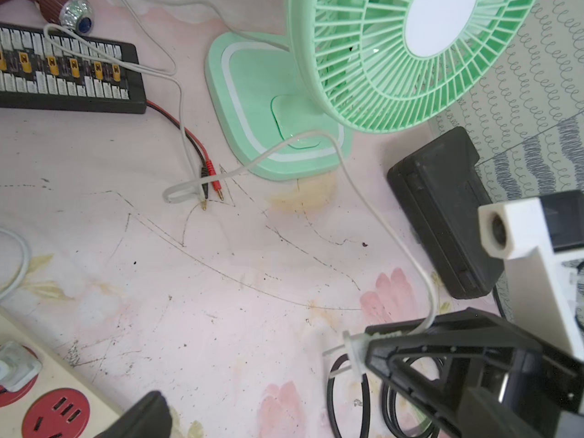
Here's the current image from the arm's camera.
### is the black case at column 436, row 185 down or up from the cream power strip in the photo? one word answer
up

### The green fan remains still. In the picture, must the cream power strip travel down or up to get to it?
up

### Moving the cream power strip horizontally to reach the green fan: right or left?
right

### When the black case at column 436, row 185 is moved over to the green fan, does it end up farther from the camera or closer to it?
closer

